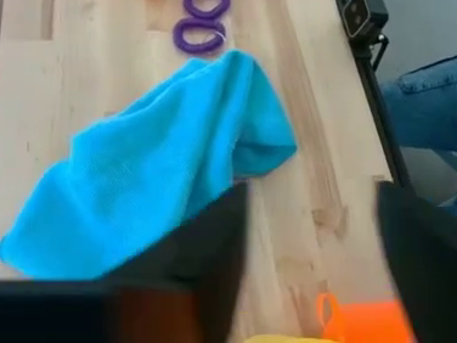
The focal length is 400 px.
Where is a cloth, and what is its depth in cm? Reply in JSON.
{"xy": [202, 134], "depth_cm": 32.2}
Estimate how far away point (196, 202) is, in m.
0.31
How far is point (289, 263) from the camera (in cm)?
34.5
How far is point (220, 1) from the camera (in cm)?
44.8
